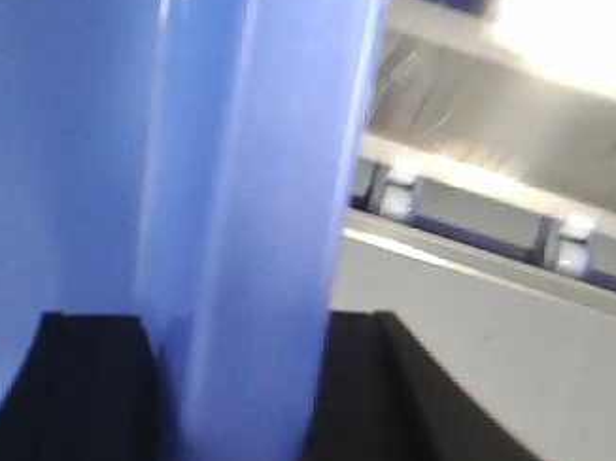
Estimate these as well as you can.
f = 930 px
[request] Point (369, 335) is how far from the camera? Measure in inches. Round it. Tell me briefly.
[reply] The range from the camera to point (369, 335) is 4 in.
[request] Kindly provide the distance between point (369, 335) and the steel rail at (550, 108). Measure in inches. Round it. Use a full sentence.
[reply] The segment joining point (369, 335) and the steel rail at (550, 108) has a length of 5 in.
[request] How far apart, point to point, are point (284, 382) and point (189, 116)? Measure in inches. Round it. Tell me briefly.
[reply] The distance of point (284, 382) from point (189, 116) is about 2 in.
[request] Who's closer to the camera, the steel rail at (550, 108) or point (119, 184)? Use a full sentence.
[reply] Comparing the steel rail at (550, 108) and point (119, 184), the smaller distance from the camera belongs to point (119, 184).
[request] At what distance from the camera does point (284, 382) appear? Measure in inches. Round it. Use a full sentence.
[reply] Relative to the camera, point (284, 382) sits at a depth of 4 in.
